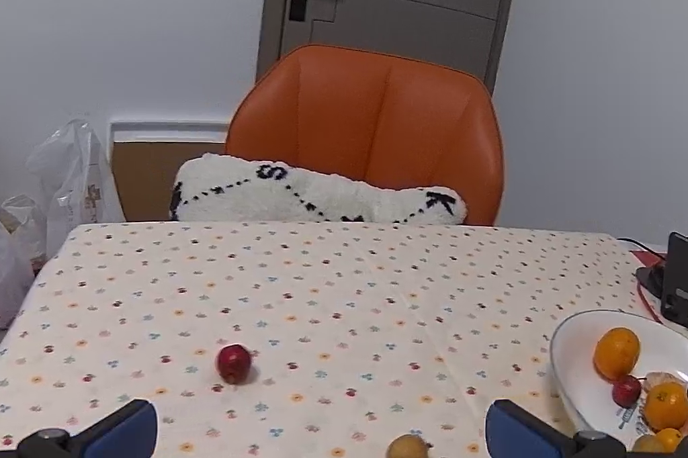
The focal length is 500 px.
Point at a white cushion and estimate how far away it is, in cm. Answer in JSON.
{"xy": [316, 193], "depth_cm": 78.7}
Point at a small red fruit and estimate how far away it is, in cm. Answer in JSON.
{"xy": [626, 389], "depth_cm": 32.9}
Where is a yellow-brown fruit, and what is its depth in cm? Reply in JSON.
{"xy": [406, 456], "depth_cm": 26.7}
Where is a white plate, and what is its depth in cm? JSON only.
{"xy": [574, 354], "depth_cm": 36.1}
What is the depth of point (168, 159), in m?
1.572
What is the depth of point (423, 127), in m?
0.822
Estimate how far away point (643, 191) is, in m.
1.089
